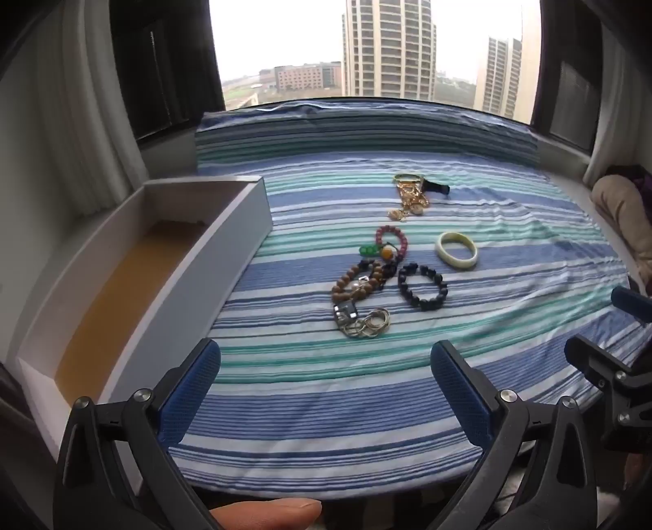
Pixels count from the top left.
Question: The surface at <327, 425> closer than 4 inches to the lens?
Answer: no

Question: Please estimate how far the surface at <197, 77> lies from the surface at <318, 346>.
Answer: 34.6 inches

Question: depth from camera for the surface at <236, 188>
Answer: 14.7 inches

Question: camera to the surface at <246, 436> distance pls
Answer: 8.4 inches

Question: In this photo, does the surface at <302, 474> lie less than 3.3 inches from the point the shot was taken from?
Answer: no

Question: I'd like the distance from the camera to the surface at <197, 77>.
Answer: 22.5 inches

